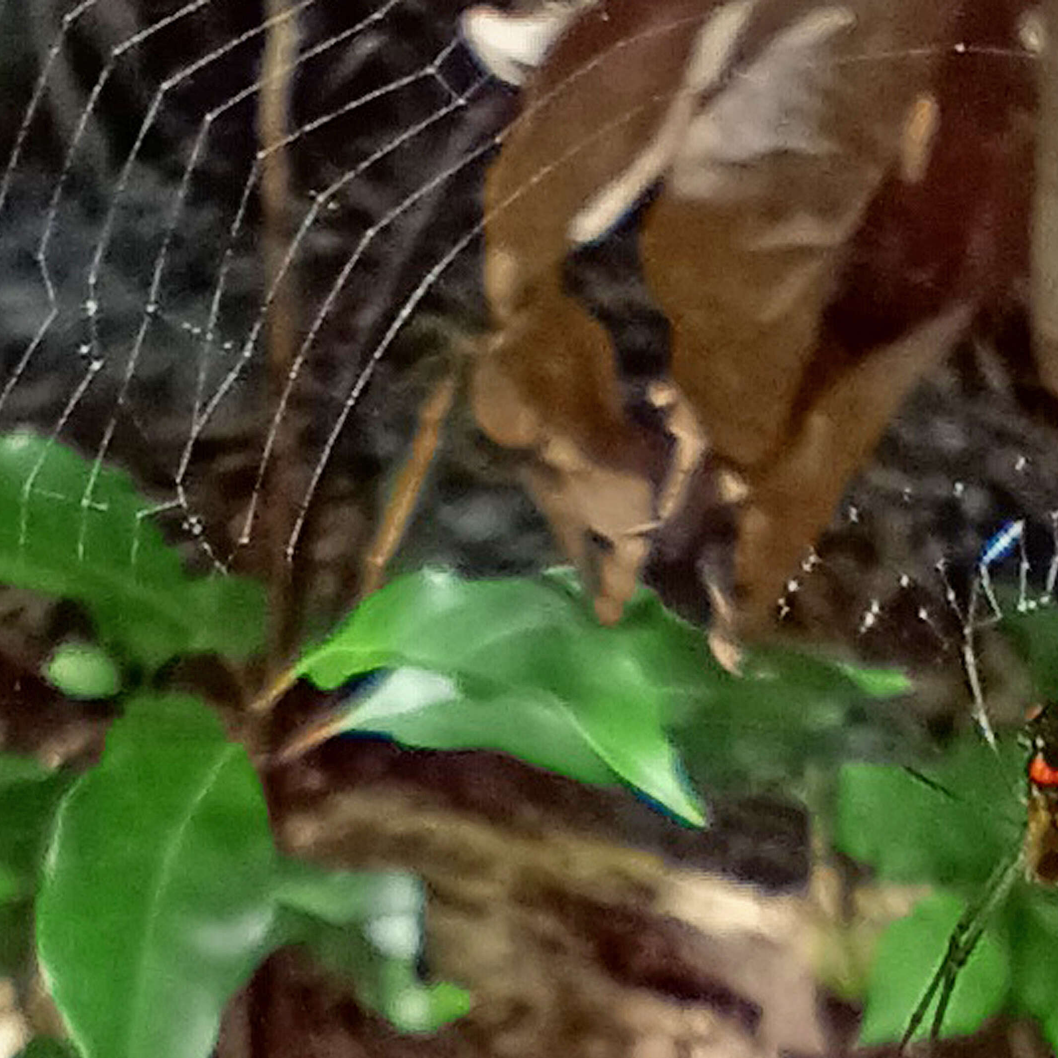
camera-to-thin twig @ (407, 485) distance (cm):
30.2
